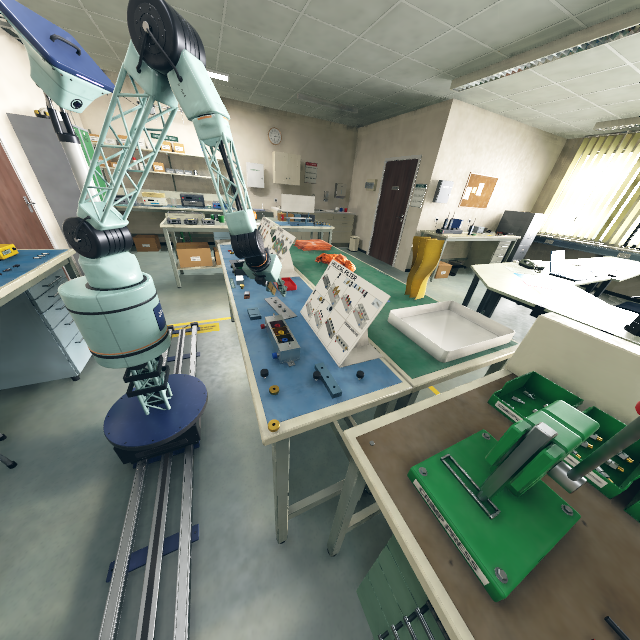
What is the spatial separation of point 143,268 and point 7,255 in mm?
2620

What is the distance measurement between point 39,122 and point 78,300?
3294 millimetres

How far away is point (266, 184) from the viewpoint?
531.9cm

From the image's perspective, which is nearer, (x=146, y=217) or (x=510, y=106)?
(x=510, y=106)

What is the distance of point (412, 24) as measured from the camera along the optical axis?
6.749 feet

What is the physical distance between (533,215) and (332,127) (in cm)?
484.9

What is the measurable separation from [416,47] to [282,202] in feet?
7.63

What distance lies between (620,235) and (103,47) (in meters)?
9.10

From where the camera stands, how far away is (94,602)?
84.1 cm

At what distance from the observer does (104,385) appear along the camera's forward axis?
5.522 ft

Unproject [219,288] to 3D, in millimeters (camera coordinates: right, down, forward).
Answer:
(-1495, -469, 3338)

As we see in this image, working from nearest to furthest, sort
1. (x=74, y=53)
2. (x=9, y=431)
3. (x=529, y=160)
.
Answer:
(x=74, y=53) < (x=9, y=431) < (x=529, y=160)

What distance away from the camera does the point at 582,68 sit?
2.45m

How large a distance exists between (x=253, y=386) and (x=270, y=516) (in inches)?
33.84

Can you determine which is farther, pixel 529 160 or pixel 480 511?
pixel 529 160

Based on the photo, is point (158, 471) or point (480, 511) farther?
point (158, 471)

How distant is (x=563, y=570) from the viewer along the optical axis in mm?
396

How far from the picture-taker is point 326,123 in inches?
205.08

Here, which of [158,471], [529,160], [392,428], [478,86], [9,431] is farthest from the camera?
[529,160]

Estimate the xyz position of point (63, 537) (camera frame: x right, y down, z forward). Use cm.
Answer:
(-112.2, 95.1, 98.1)

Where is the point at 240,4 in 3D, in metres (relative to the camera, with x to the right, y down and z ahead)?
(-0.714, -2.834, 2.015)

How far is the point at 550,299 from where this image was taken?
2000 millimetres

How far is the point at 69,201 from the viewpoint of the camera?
2.72 m
